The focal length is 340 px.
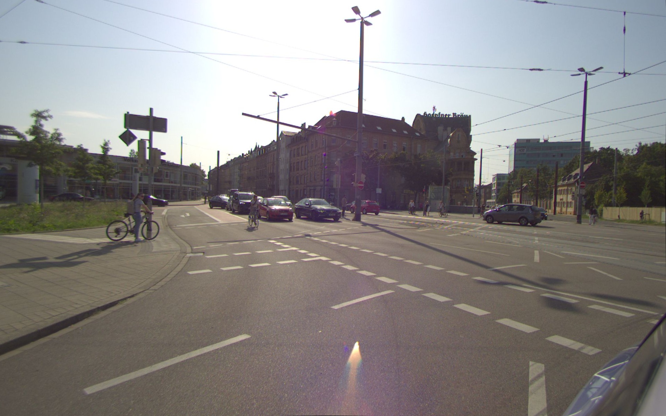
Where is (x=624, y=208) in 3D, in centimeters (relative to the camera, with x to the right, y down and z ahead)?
(5087, 79, 5910)

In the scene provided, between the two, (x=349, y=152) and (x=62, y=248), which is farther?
(x=349, y=152)

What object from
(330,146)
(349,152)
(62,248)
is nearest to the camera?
(62,248)

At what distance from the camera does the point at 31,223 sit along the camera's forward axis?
40.8 ft

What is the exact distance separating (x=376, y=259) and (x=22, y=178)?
33.5 m

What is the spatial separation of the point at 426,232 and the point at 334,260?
8.92 m

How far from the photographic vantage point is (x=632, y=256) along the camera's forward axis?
10.7 metres

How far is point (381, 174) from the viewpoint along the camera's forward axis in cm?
6225

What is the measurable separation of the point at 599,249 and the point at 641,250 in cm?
147

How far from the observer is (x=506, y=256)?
990cm

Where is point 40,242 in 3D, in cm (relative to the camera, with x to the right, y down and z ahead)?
(-841, 107, 1004)

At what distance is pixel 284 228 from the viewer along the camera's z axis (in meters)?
17.4

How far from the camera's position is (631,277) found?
24.3 feet

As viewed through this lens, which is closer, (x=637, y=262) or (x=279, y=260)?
(x=279, y=260)

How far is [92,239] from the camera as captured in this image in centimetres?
1110

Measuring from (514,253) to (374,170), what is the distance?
169 ft

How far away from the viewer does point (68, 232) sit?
1246 cm

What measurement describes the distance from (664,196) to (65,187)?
100 meters

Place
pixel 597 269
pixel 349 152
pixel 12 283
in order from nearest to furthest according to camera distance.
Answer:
pixel 12 283 < pixel 597 269 < pixel 349 152

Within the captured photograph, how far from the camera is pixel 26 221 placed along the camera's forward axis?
12613 mm

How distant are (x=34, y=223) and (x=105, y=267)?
797 cm

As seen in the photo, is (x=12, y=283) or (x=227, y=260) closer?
(x=12, y=283)

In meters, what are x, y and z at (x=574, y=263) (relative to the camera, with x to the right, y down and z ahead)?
(6.31, 1.48, 8.84)
